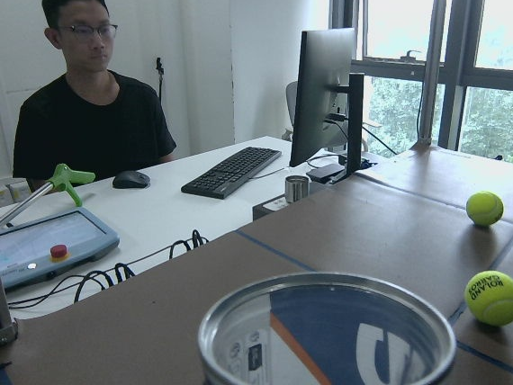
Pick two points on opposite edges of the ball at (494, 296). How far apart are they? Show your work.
Actual span ≈ 6.7 cm
Edge pixels: (475, 316), (512, 279)
Span in the image = √((512 - 475)² + (316 - 279)²) = 52 px
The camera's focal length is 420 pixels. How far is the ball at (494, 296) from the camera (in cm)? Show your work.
Distance = focal length × actual span / span in the image = 420 × 6.7 / 52 = 54.1 cm
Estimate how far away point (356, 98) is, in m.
1.168
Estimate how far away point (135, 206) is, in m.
1.131
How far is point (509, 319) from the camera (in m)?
0.524
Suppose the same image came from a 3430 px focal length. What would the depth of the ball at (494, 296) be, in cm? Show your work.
Distance = focal length × actual span / span in the image = 3430 × 6.7 / 52 = 441.9 cm
